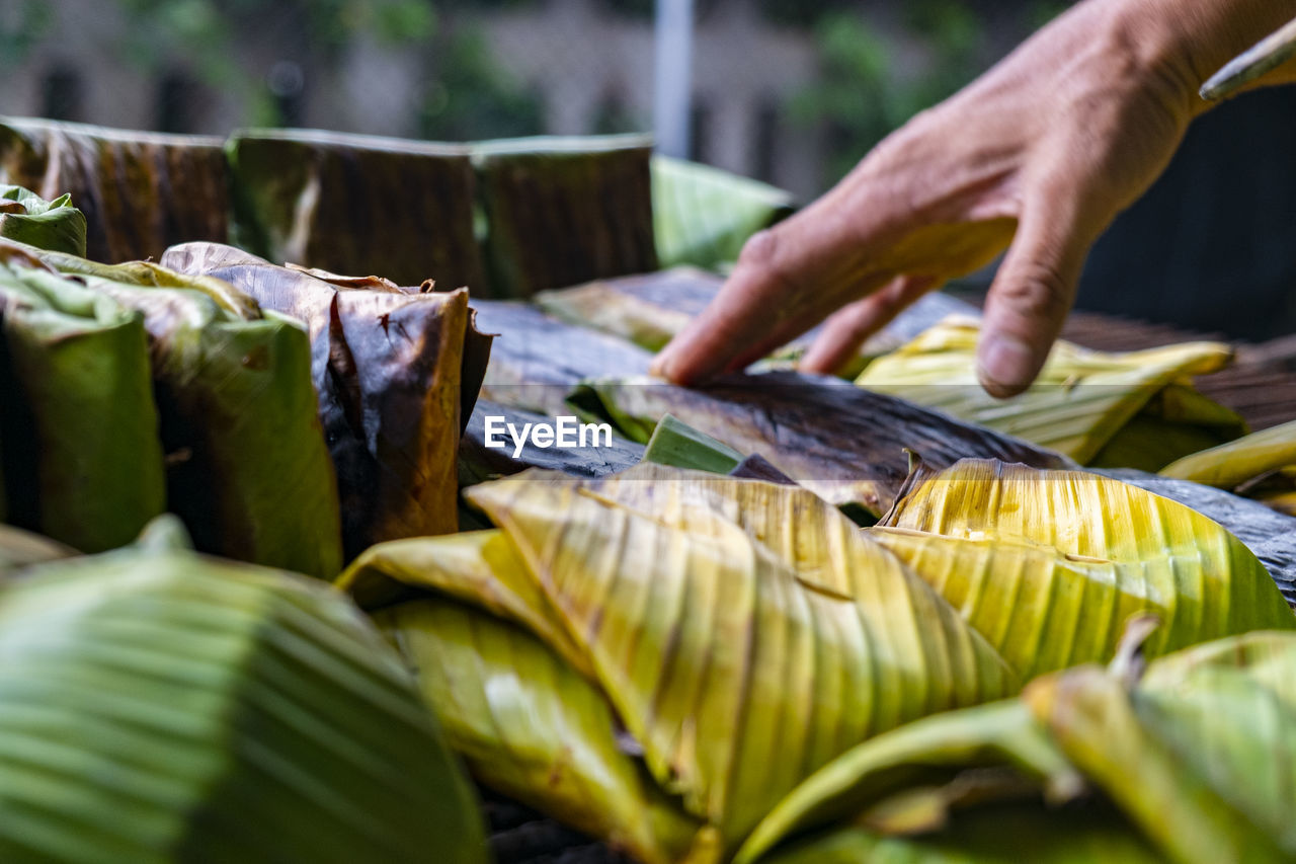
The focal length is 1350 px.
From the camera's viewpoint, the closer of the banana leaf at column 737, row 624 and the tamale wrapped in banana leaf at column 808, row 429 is the banana leaf.
